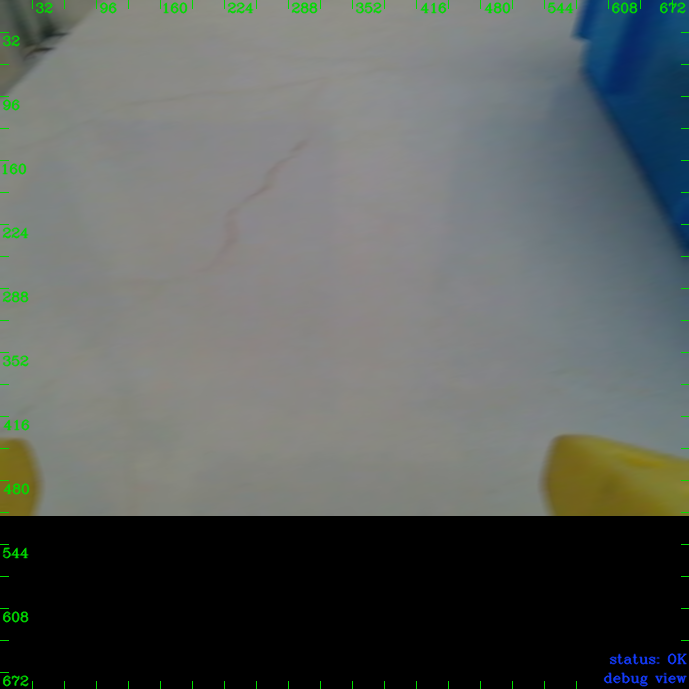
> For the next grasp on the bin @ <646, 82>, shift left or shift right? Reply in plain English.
It's right for the bin @ <646, 82>.
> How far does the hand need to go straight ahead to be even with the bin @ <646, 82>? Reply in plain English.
Approximately 15.9cm.
